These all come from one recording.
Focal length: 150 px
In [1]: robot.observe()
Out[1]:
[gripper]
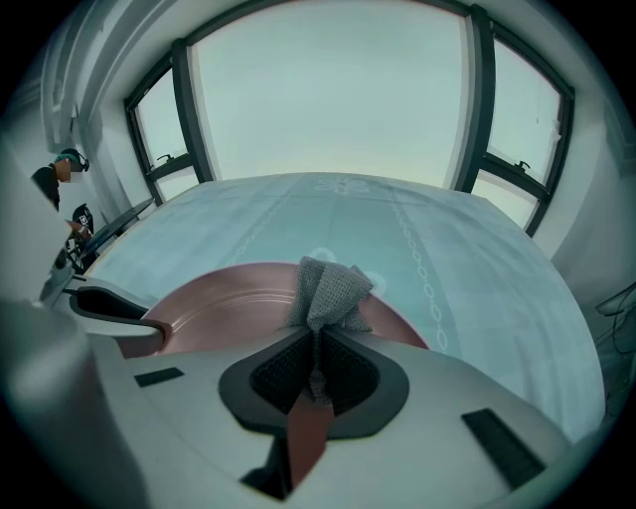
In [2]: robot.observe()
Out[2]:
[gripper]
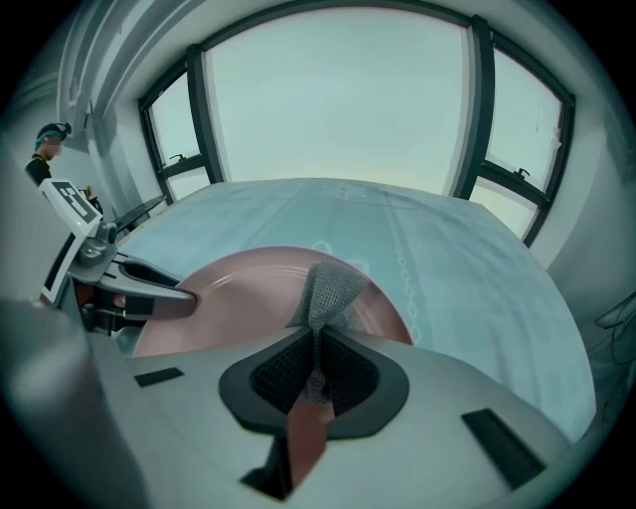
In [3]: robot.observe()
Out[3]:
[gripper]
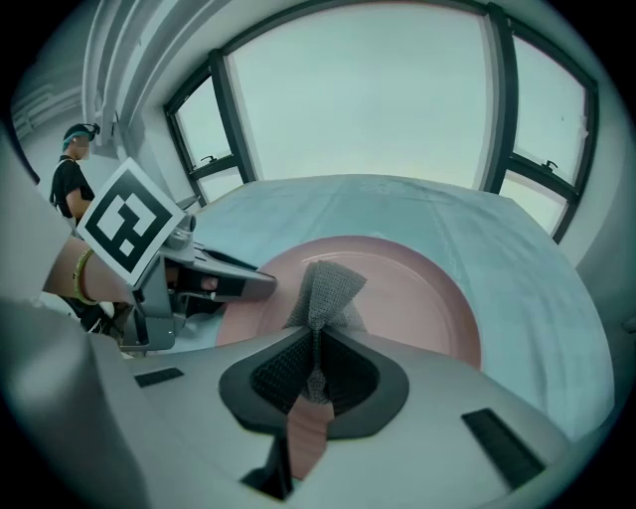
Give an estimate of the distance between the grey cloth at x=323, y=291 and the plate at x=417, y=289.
Approximately 0.131 m.
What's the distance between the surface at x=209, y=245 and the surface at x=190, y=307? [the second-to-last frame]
Approximately 0.157 m.
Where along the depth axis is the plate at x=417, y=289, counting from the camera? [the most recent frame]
Approximately 0.160 m.
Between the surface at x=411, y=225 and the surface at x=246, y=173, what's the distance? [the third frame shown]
Approximately 1.212 m.
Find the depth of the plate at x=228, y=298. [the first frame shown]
Approximately 0.133 m.
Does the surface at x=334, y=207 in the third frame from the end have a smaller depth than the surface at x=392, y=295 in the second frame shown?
No.
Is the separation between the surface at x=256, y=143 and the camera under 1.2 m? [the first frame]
Yes.
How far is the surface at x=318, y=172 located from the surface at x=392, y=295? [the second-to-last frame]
Approximately 0.917 m.
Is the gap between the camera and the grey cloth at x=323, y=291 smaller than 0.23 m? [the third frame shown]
Yes.
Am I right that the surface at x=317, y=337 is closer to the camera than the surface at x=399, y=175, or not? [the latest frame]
Yes.
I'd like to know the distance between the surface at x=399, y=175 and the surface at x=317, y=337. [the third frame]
Approximately 1.018 m.
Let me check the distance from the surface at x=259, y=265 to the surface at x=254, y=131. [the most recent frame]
Approximately 1.183 m.
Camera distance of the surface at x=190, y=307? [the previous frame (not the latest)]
Approximately 0.138 m.
